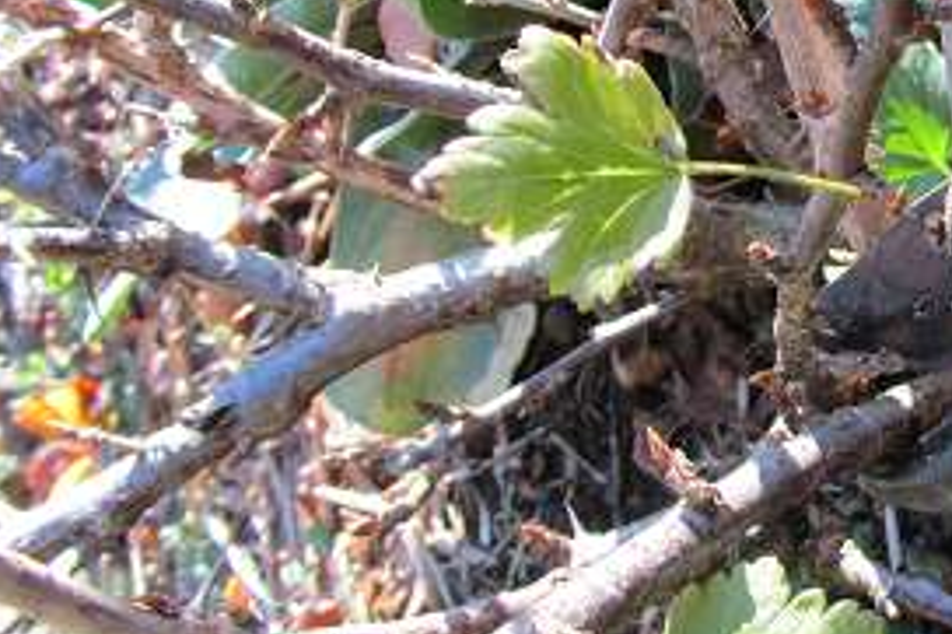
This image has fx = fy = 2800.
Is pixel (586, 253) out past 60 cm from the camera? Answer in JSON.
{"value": false}
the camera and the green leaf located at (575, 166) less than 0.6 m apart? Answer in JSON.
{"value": true}
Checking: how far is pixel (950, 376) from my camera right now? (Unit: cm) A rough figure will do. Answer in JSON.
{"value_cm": 34}
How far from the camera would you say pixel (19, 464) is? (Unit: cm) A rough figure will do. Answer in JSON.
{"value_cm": 47}
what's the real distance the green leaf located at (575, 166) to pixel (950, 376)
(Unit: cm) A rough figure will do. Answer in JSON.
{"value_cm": 8}
